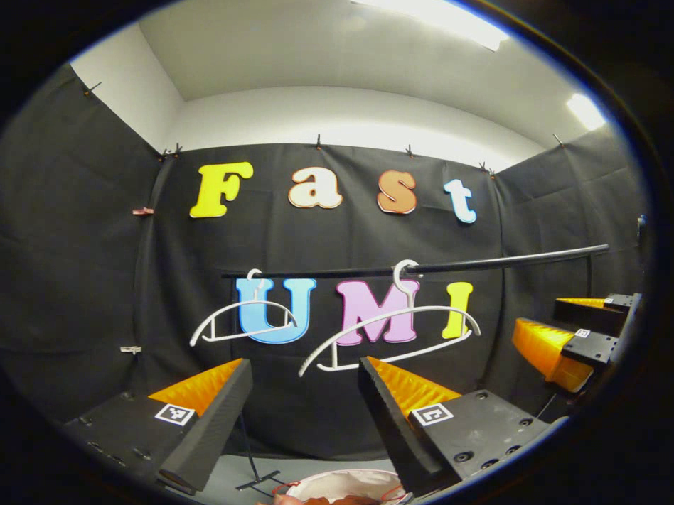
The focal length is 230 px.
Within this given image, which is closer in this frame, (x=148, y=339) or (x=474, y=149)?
(x=148, y=339)

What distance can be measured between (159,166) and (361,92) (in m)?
1.677

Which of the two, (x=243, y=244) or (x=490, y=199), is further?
(x=490, y=199)

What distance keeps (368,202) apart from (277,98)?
1.379m

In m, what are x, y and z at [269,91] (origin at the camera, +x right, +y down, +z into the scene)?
(-0.530, -1.649, 1.467)

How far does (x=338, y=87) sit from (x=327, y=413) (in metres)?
2.559

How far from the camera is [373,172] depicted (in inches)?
44.65

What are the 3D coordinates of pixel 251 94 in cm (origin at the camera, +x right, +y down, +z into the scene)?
(-68.8, -161.5, 144.4)

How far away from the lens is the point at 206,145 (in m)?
1.223

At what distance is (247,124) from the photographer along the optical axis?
134.0 cm

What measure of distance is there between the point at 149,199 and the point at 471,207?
1.758 metres

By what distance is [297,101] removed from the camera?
55.61 inches

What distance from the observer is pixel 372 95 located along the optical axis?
1454 mm

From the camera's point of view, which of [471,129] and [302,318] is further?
[471,129]

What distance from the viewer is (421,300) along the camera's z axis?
36.15 inches

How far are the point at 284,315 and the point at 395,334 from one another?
46.0 centimetres

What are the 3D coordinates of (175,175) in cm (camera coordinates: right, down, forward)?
(-87.6, -50.5, 95.9)

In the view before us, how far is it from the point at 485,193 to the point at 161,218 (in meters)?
1.842

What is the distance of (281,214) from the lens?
1.001 metres

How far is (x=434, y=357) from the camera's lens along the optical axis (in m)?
0.856

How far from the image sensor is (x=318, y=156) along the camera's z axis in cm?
113.1

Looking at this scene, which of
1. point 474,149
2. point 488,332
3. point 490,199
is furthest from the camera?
point 474,149

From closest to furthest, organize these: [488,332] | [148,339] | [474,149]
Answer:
[148,339], [488,332], [474,149]
